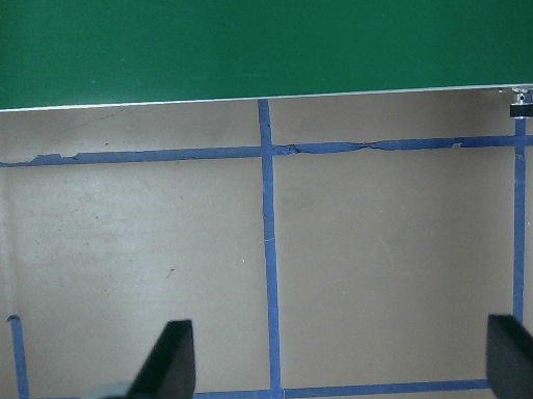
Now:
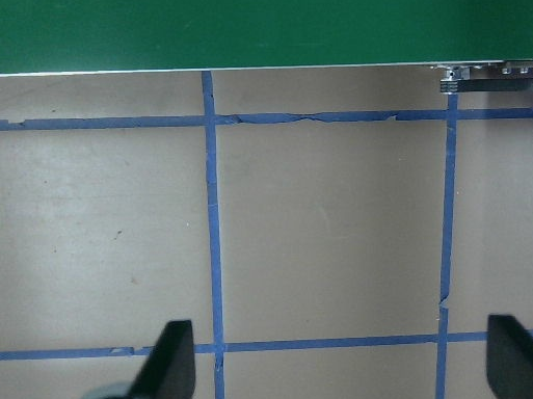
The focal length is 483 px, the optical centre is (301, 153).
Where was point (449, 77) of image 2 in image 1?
[519, 101]
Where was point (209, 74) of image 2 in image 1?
[266, 103]
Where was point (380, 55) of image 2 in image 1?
[453, 79]
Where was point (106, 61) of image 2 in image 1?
[169, 91]
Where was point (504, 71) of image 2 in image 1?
out of view
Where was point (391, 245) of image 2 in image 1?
[458, 281]
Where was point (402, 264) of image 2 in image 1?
[471, 301]
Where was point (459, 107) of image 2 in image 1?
[527, 133]
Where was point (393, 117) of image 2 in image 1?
[458, 145]
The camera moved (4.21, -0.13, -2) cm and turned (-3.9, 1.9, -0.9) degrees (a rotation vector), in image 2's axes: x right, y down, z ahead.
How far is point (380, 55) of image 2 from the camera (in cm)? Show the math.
Match in image 1: (453, 79)
Lens distortion: small
With the camera's turn undone = (453, 79) rotated by (3.9, -1.9, 0.9) degrees = (439, 48)
Shift in x = 439 - 380 = 59 px
Pixels from centre = 439 - 301 = 138 px
Depth = (focal length * move right - pixels from centre * move ahead) / shift = (483 * 4.21 - 138 * (-2)) / 59 = (2033.43 - (-276)) / 59 = 2309.43 / 59 = 39.1 cm
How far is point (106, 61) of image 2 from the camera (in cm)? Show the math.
Match in image 1: (169, 91)
Lens distortion: small
With the camera's turn undone = (169, 91) rotated by (3.9, -1.9, 0.9) degrees = (151, 54)
Shift in x = 151 - 106 = 45 px
Pixels from centre = 151 - 301 = -150 px
Depth = (focal length * move right - pixels from centre * move ahead) / shift = (483 * 4.21 - (-150) * (-2)) / 45 = (2033.43 - 300) / 45 = 1733.43 / 45 = 38.5 cm
